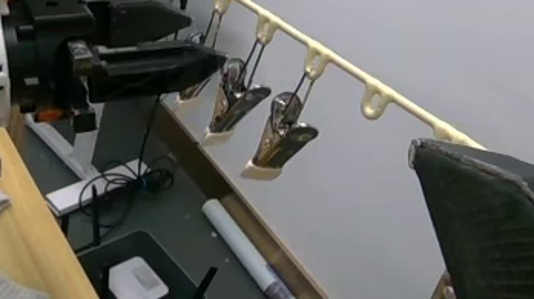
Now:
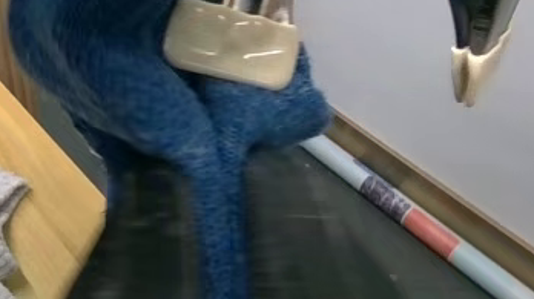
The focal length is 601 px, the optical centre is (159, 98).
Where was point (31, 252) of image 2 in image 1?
[1, 240]
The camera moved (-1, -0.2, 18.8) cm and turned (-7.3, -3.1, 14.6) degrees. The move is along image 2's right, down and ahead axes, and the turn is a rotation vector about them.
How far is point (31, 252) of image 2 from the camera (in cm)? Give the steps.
Match in image 1: (1, 240)
Lens distortion: small
With the camera's turn undone = (1, 240) rotated by (7.3, 3.1, -14.6) degrees = (68, 190)
Parallax in y = 190 − 252 = -62 px
Pixels from centre = 190 − 98 = 92 px
Depth = (focal length × move down − pixels from centre × move ahead) ÷ parallax = (601 × (-0.2) − 92 × 18.8) ÷ (-62) = (-120.2 − 1729.6) ÷ (-62) = -1849.8 ÷ (-62) = 29.8 cm
